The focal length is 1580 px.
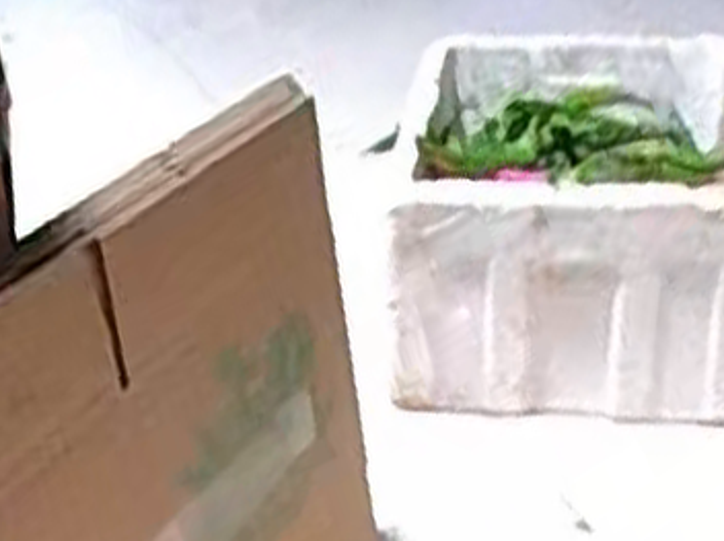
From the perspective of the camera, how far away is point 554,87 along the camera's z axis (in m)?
1.867

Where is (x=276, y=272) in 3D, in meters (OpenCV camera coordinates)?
(-0.057, 0.001, 1.061)

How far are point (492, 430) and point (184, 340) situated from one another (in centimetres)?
55.0

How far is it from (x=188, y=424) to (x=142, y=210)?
144 mm

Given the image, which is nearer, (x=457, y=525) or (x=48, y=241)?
(x=48, y=241)

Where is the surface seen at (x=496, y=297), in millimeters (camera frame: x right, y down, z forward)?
(120, 25, 1424)

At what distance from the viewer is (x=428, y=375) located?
1.462 metres

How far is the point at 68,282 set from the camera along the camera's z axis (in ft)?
2.712

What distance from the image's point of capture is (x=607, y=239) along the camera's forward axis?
4.532 ft

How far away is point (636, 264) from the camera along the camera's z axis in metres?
1.381

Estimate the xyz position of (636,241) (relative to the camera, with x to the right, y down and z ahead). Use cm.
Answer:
(23.3, -2.3, 137.0)

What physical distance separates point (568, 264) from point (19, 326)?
28.30 inches

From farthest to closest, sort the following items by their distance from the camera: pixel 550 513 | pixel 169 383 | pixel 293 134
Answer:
pixel 550 513
pixel 293 134
pixel 169 383

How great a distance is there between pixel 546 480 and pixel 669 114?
594mm

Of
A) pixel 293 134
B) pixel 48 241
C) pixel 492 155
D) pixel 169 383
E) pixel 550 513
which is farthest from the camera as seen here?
pixel 492 155

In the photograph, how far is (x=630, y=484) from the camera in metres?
1.354

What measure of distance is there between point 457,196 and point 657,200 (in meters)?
0.174

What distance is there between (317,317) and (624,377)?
0.419m

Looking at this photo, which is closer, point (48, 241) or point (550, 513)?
point (48, 241)

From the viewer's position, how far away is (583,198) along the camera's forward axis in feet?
4.532

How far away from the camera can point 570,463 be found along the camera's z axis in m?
1.380

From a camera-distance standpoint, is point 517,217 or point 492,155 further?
point 492,155

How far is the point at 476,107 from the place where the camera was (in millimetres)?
1828
